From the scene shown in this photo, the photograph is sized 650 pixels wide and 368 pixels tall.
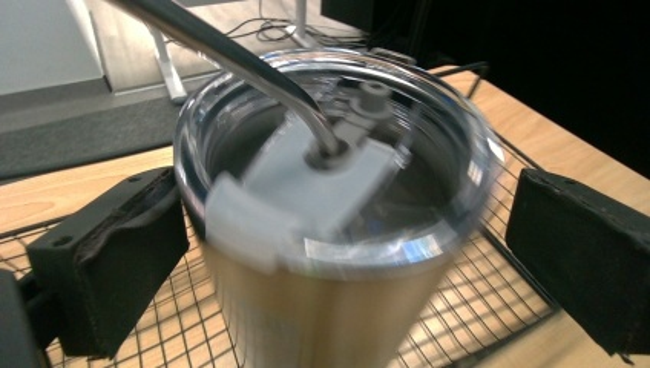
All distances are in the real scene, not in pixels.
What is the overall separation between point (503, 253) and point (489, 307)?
5.0 centimetres

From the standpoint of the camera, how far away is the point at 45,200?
272mm

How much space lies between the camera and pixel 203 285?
9.02 inches

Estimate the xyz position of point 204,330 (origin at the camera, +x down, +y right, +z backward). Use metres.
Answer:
(0.092, -0.076, -0.209)

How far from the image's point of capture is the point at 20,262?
0.233 metres

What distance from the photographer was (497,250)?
259mm

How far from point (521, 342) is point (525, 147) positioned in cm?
21.6

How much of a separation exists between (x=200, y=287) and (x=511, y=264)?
229 millimetres

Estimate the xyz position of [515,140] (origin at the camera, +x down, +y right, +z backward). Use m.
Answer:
(-0.048, 0.208, -0.361)

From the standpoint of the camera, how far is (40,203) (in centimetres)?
27.0

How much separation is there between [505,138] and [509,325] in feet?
0.688

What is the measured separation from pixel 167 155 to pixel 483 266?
0.953 ft

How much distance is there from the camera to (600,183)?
12.61 inches

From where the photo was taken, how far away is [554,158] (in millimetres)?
343

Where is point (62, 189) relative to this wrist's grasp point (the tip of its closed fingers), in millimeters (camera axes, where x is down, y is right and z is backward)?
(2, -234, -169)

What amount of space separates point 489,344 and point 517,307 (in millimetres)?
37

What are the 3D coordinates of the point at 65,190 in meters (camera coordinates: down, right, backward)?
(0.006, -0.221, -0.280)

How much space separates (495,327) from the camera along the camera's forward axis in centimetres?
21.9

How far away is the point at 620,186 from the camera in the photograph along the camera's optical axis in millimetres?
320
